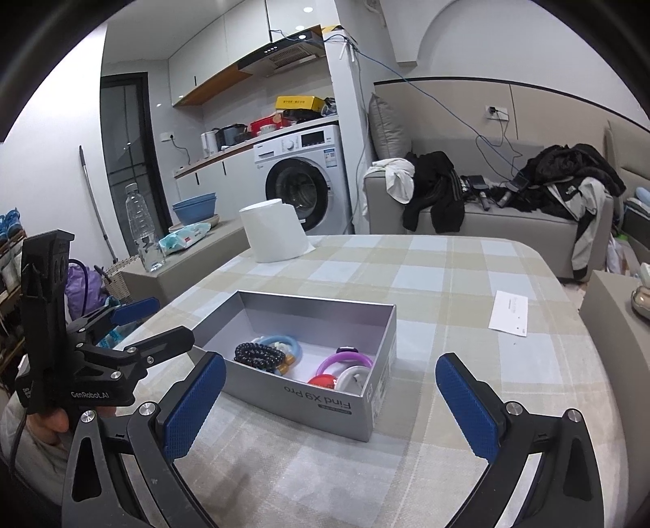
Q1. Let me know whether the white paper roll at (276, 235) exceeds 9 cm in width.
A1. yes

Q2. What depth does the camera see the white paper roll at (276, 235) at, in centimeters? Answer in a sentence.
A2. The depth of the white paper roll at (276, 235) is 49.6 cm.

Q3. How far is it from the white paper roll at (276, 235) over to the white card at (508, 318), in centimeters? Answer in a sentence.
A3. Measured point to point, the white paper roll at (276, 235) and the white card at (508, 318) are 43.4 cm apart.

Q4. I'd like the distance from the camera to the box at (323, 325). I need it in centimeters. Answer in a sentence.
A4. The camera's distance to the box at (323, 325) comes out to 24.8 cm.

